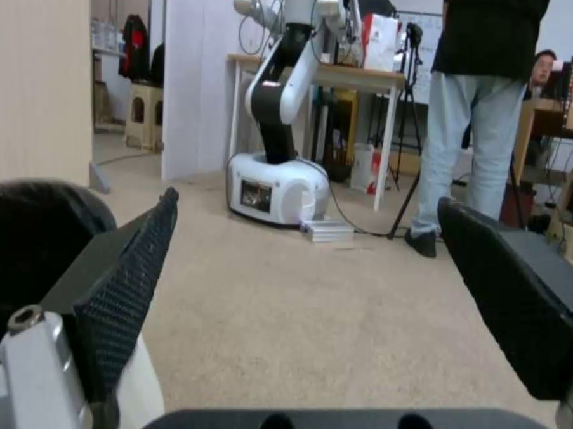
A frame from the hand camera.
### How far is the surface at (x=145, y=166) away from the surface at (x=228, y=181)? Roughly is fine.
1.0 m

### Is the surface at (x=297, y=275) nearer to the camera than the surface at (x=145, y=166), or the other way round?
the surface at (x=297, y=275)

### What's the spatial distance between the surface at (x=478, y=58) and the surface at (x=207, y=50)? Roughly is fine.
1.6 m

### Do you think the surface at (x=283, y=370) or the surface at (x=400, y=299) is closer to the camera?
the surface at (x=283, y=370)

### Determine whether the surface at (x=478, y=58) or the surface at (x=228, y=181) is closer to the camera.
the surface at (x=478, y=58)

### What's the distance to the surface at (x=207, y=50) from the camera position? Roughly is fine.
2.1 m

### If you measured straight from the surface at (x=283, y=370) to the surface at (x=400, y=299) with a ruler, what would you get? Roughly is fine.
0.5 m

